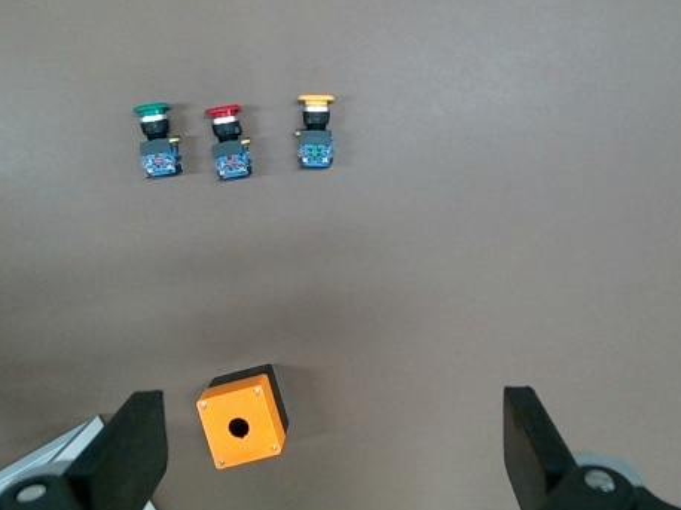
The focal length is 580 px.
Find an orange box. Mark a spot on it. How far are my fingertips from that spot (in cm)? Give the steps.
Where the fingertips would meet: pixel (334, 399), depth ~ 16.4 cm
Orange box: pixel (241, 411), depth ~ 60.1 cm
Ahead = object depth - fingertip depth = 60.1 - 16.4 = 43.7 cm
Right of the fingertips ~ -12.6 cm
Down from the fingertips ~ 17.2 cm
Total distance = sqrt(ahead**2 + right**2 + down**2) = sqrt(43.7**2 + (-12.6)**2 + 17.2**2) = 48.6 cm
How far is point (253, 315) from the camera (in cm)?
65.7
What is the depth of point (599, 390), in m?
0.663
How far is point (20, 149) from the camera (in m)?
0.641
